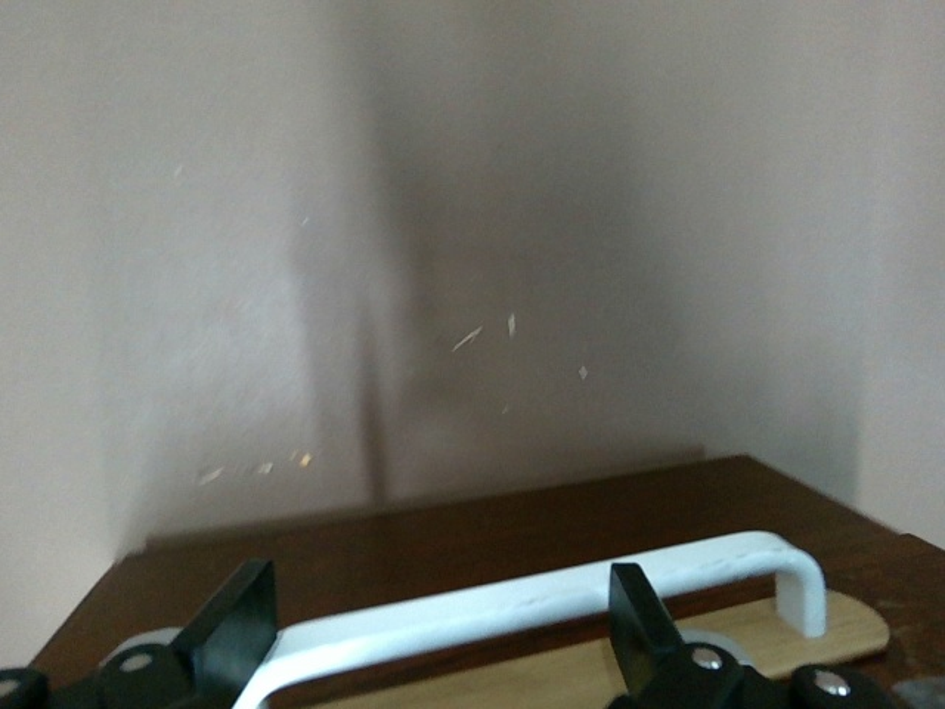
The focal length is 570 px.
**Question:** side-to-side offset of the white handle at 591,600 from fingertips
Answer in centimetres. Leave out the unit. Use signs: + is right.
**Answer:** +4.2

